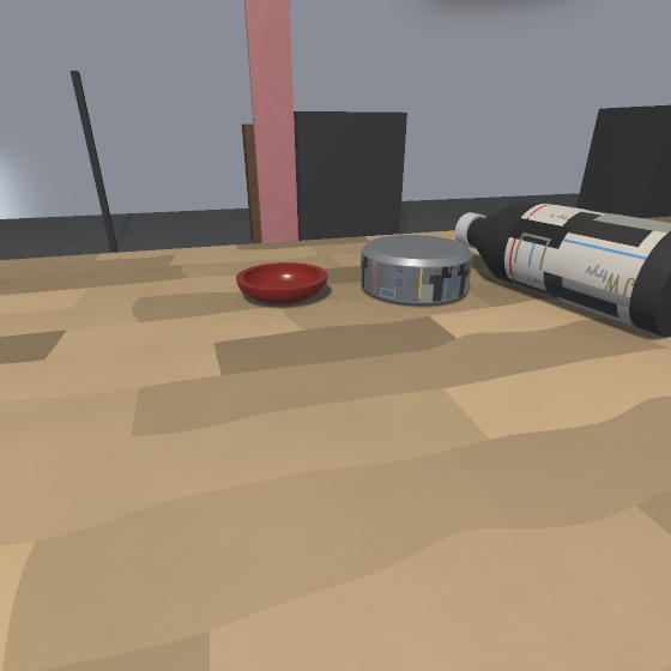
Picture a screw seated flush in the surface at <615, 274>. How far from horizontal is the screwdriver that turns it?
8°.
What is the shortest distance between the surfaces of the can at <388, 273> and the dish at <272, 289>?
27 mm.
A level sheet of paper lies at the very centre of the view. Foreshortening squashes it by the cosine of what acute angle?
65°.
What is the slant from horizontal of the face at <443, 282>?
90°.
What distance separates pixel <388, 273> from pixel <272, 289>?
83 mm.
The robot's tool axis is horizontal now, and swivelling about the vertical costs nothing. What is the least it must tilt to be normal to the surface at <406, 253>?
89°.
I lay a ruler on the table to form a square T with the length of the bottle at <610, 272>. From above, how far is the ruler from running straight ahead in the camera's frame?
61°.
